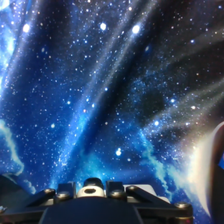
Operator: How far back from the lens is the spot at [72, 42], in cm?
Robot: 36.5 cm
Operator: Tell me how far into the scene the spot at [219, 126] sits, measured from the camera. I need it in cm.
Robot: 34.8 cm
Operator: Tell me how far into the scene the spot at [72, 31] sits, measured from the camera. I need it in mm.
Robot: 364 mm
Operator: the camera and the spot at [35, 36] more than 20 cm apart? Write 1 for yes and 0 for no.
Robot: 1
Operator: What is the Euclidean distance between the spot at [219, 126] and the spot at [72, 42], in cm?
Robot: 21.2 cm
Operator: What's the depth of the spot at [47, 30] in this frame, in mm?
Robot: 348 mm
